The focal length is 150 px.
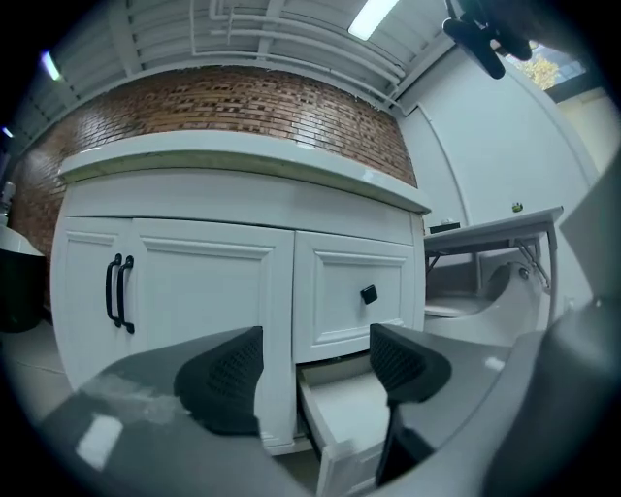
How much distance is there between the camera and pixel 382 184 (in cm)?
26.5

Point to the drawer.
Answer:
(354, 414)

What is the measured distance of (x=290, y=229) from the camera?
236 mm

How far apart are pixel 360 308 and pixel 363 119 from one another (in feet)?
5.06

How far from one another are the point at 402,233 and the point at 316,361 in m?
0.32

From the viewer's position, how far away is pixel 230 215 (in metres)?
0.20

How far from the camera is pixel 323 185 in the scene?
26.2 cm

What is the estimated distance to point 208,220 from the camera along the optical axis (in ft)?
0.64

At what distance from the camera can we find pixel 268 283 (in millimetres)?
210

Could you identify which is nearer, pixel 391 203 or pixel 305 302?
pixel 305 302

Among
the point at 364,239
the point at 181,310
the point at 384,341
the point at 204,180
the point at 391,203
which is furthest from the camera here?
the point at 391,203

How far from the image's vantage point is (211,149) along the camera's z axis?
167mm

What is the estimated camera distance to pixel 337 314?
24.0 cm

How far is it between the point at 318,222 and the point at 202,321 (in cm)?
24.2

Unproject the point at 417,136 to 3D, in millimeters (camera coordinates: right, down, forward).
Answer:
(1017, -1113, 1031)

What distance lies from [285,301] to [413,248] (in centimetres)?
31.8

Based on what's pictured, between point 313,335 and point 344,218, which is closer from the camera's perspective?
point 313,335

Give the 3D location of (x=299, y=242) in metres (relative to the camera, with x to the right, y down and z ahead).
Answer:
(-0.022, -0.013, 0.231)
